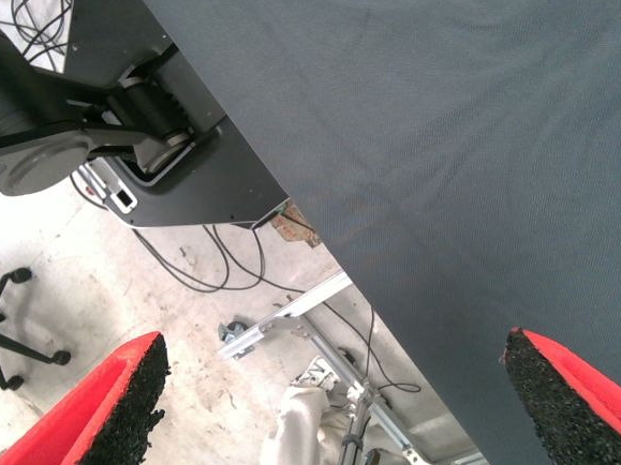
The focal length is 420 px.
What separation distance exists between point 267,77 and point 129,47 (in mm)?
817

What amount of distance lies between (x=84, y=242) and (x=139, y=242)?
27.2 centimetres

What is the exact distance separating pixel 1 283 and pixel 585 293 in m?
2.117

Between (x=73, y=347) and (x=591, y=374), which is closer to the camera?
(x=591, y=374)

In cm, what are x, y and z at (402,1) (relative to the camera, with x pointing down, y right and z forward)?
(-11.3, 4.5, 20.5)

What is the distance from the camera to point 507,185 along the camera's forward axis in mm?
222

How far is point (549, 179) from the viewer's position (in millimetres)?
216

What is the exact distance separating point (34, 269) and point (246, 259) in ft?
3.401

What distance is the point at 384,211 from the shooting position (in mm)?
243

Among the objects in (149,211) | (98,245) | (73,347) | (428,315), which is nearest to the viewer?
(428,315)

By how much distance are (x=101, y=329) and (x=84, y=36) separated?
130.0 centimetres

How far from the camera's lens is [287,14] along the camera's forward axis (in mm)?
220

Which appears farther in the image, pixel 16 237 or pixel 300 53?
pixel 16 237

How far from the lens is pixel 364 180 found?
239 mm

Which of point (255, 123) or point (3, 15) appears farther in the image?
point (3, 15)

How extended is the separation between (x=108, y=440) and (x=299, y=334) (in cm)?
129.0

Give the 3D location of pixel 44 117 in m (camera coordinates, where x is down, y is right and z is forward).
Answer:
(-0.137, -0.315, 0.481)

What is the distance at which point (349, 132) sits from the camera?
232 millimetres

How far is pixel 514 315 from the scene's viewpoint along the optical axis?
0.801 feet

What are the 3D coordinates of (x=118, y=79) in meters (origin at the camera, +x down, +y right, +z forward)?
(-0.338, -0.424, 0.906)

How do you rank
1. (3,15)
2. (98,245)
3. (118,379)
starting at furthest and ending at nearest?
(98,245)
(3,15)
(118,379)

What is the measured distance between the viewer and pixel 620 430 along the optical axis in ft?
0.213

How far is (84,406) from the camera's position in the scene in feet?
0.228
